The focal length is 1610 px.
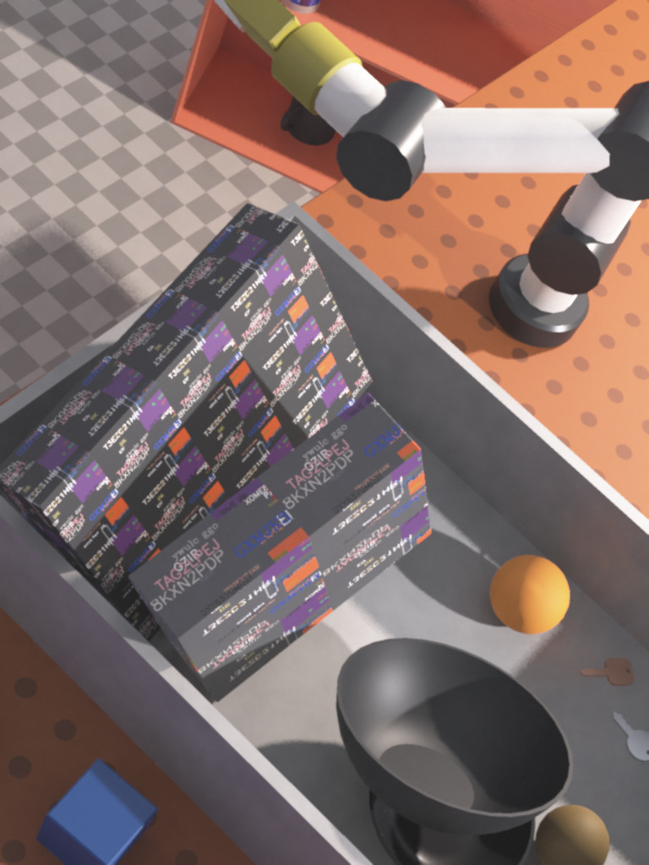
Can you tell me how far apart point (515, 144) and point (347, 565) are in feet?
1.27

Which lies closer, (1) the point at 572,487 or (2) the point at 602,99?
(1) the point at 572,487

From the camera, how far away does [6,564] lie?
3.927 ft

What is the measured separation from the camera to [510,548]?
4.619 ft

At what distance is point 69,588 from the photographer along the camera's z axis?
1.15 metres

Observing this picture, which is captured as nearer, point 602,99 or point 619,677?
point 619,677

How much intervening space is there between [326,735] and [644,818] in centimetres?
27.1

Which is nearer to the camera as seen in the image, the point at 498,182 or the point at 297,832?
the point at 297,832

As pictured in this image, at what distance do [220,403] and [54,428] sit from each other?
0.13 meters

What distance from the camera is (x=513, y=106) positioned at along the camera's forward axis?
170.9cm

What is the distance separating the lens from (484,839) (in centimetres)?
125.2

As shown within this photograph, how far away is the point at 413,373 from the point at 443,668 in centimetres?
27.0

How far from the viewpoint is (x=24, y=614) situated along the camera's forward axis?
1.23m

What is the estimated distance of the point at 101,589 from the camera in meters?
1.18

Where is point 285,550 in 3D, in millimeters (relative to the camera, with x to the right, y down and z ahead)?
(-27, 82, 1116)

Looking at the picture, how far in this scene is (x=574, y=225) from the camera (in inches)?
56.34

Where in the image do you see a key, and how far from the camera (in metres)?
(613, 671), 1.368 metres

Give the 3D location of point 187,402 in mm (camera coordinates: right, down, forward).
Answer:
(-99, -22, 1165)
